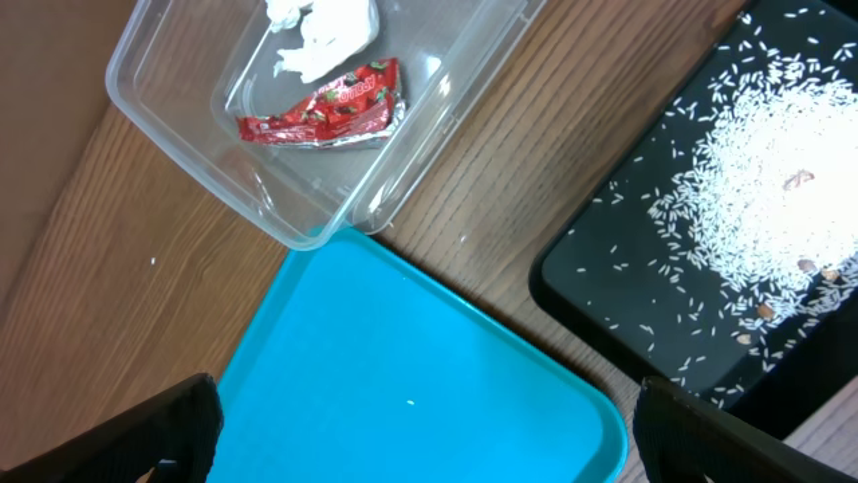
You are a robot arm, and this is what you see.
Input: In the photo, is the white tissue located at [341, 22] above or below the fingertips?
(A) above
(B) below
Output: (A)
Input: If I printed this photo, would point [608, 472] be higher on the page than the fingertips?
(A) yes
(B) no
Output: (B)
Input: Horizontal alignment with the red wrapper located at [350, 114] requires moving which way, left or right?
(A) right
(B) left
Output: (B)
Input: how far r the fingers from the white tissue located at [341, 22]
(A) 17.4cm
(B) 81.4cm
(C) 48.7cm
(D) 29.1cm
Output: (D)
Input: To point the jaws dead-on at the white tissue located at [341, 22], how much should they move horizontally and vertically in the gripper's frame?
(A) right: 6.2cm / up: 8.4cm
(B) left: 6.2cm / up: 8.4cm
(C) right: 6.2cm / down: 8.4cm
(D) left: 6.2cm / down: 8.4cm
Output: (B)
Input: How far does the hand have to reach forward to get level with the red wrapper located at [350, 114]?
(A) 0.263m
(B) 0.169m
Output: (A)
